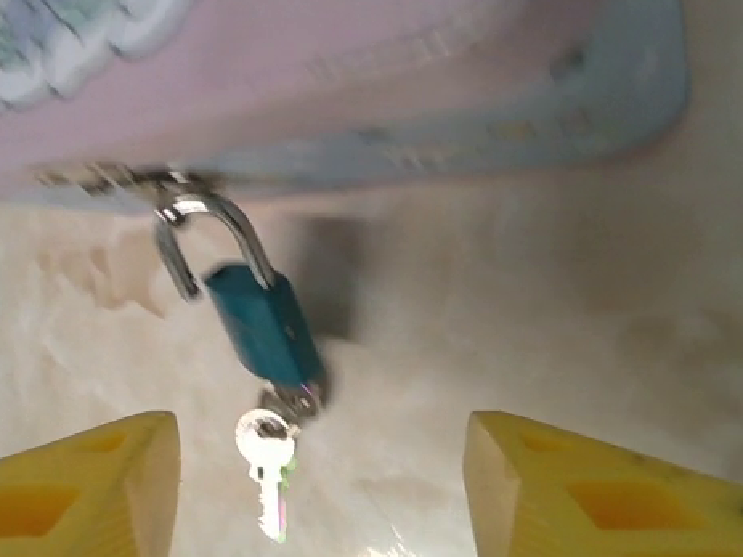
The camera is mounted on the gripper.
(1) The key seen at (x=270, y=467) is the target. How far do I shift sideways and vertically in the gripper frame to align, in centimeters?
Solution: Left: 1.3 centimeters, down: 5.6 centimeters
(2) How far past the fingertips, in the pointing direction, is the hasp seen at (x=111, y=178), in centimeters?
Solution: Around 3.2 centimeters
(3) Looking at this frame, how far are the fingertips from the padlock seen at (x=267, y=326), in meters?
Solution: Around 0.042 meters
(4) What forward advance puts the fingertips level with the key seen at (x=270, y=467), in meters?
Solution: Around 0.045 meters
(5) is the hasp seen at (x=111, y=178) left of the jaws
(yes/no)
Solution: Yes
